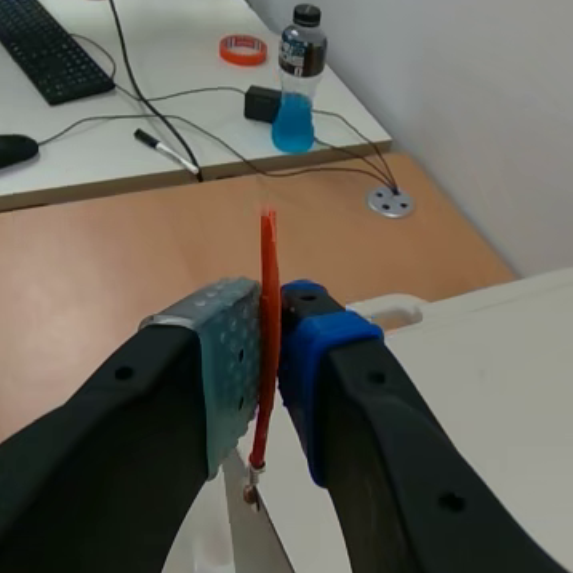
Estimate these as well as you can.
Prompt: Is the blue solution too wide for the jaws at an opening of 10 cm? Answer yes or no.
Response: No.

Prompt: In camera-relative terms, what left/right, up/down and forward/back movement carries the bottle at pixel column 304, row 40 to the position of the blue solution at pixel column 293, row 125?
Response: 2.2 cm to the left / 9.0 cm down / 11.6 cm forward.

